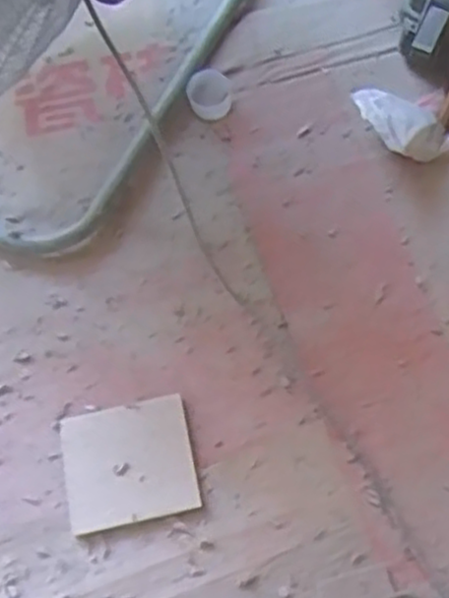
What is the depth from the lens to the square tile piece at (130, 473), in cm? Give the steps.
Opposite edges: (64, 481), (192, 453)
Actual size parallel to the image plane ~ 13.8 cm
Apparent size = sqrt((192 - 64)**2 + (481 - 453)**2) = 131 px
Focal length ~ 770 px
Distance from the camera = focal length * actual size / apparent size = 770 * 13.8 / 131 = 81.1 cm
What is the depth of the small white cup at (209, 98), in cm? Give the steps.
Opposite edges: (209, 68), (209, 121)
Actual size parallel to the image plane ~ 6.8 cm
Apparent size = 121 - 68 = 53 px
Distance from the camera = focal length * actual size / apparent size = 770 * 6.8 / 53 = 98.8 cm
